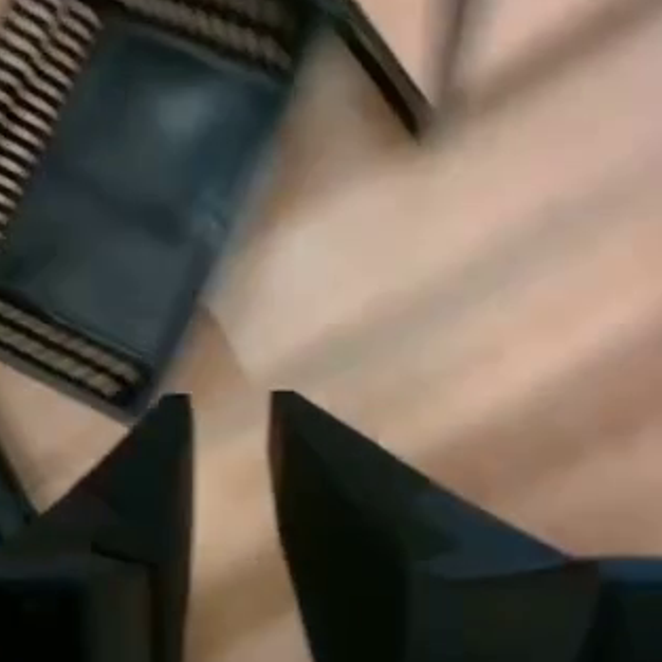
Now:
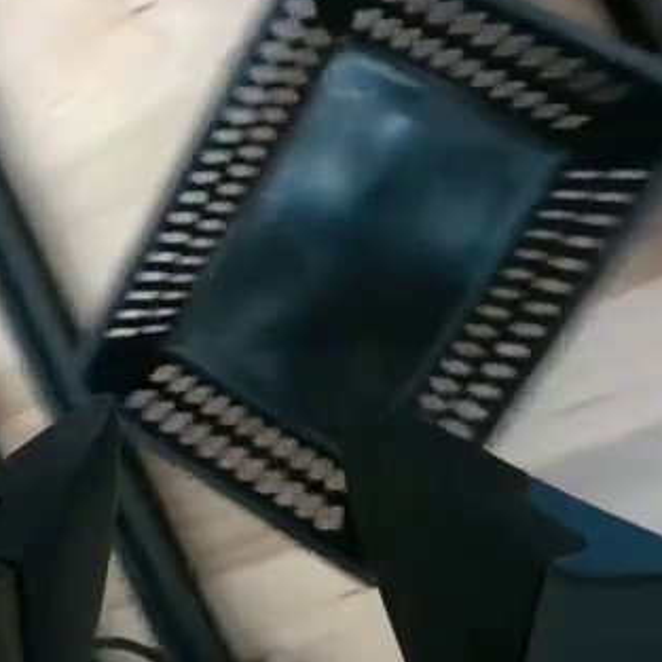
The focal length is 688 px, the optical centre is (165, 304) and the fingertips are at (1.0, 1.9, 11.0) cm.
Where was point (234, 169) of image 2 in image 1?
[23, 114]
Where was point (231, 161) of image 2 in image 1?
[16, 105]
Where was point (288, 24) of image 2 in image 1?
out of view
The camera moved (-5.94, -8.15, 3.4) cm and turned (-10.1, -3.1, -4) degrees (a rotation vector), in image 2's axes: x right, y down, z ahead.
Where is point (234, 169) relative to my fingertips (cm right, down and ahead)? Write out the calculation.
Same point in image 1: (23, 114)
Lens distortion: small
With the camera's turn undone = (23, 114) rotated by (10.1, 3.1, 4) degrees = (72, -31)
Disparity in y = -31 - 169 = -200 px
Pixels from centre = -31 - 304 = -335 px
Depth = (focal length * move down - pixels from centre * move ahead) / disparity = (688 * (-8.15) - (-335) * 3.4) / (-200) = (-5607.2 - (-1139)) / (-200) = -4468.2 / (-200) = 22.3 cm
Right of the camera = (x - centre x) * depth / focal length = (234 - 165) * 22.3 / 688 = 2.2 cm
Down from the camera = (y - centre y) * depth / focal length = (169 - 304) * 22.3 / 688 = -4.4 cm
Offset = (right, down, depth) - fingertips = (2.2, -4.4, 22.3) - (1.0, 1.9, 11.0) = (1.2, -6.3, 11.3) cm
If I closed now, would that point be between the fingertips? no
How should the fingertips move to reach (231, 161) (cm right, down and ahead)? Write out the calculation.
Same point in image 1: (16, 105)
Lens distortion: small
With the camera's turn undone = (16, 105) rotated by (10.1, 3.1, 4) degrees = (65, -42)
Disparity in y = -42 - 161 = -203 px
Pixels from centre = -42 - 304 = -346 px
Depth = (focal length * move down - pixels from centre * move ahead) / disparity = (688 * (-8.15) - (-346) * 3.4) / (-203) = (-5607.2 - (-1176.4)) / (-203) = -4430.8 / (-203) = 21.8 cm
Right of the camera = (x - centre x) * depth / focal length = (231 - 165) * 21.8 / 688 = 2.1 cm
Down from the camera = (y - centre y) * depth / focal length = (161 - 304) * 21.8 / 688 = -4.5 cm
Offset = (right, down, depth) - fingertips = (2.1, -4.5, 21.8) - (1.0, 1.9, 11.0) = (1.1, -6.4, 10.8) cm
If I closed now, would that point be between the fingertips? no
